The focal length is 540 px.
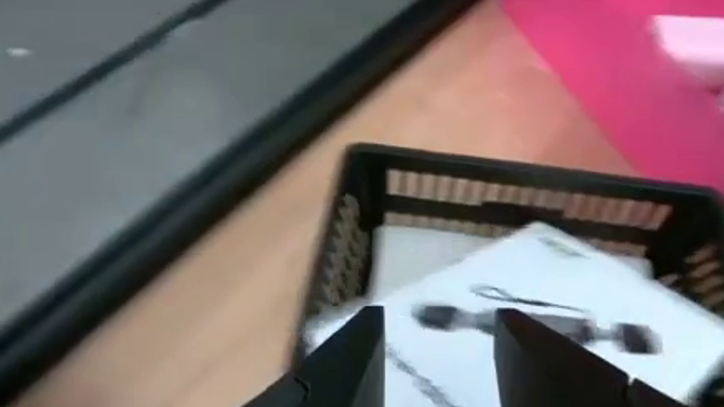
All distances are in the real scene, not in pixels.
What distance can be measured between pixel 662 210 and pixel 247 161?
0.620 ft

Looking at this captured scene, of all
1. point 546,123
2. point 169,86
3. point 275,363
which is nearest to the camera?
point 275,363

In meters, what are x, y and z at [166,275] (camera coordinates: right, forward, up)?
(-0.089, 0.244, -0.033)

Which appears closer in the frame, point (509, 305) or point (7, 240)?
point (509, 305)

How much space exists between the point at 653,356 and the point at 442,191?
106 mm

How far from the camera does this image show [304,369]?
0.075 m

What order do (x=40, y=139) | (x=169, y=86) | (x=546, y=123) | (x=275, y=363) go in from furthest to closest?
(x=169, y=86) → (x=40, y=139) → (x=546, y=123) → (x=275, y=363)

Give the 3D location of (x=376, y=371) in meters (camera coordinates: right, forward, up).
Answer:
(0.002, 0.083, -0.026)

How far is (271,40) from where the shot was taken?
60.57 inches

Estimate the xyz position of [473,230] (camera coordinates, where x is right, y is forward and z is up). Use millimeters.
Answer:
(50, 237, -12)

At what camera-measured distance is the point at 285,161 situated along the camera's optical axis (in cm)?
28.8

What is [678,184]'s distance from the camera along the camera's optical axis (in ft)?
0.707

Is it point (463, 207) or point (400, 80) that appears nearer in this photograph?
point (463, 207)

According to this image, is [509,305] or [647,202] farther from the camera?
[647,202]

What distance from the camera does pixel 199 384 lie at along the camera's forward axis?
0.213m

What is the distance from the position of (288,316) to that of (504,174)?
0.110m

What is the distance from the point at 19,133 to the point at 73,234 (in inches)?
14.05

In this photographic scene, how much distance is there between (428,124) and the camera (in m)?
0.304

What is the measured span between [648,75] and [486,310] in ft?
0.516

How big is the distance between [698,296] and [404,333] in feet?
0.412

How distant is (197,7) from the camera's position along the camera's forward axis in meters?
1.632

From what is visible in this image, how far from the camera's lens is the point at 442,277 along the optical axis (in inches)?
7.40

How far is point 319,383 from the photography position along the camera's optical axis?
7.1cm
